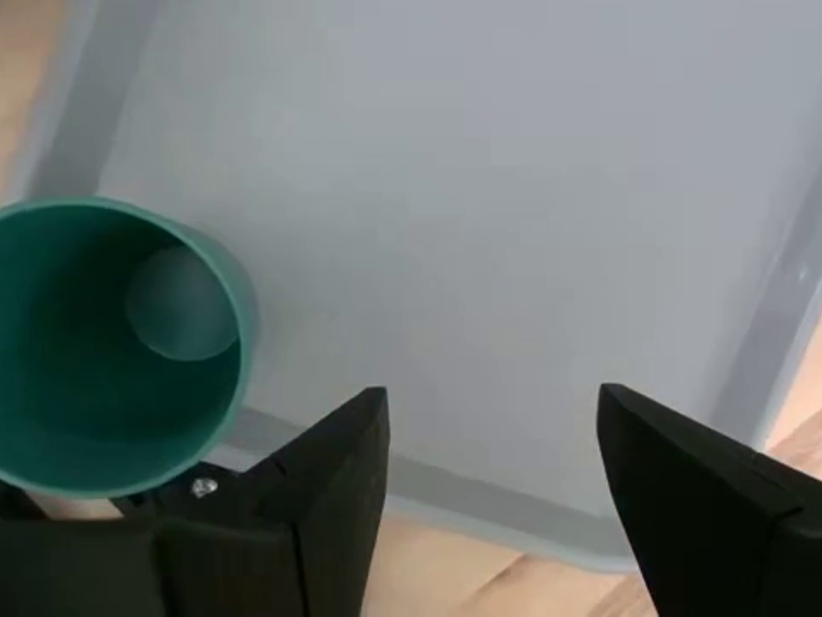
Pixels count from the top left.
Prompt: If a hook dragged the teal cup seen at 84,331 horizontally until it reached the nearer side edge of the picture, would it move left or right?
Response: left

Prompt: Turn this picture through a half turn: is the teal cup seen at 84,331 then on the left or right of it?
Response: right

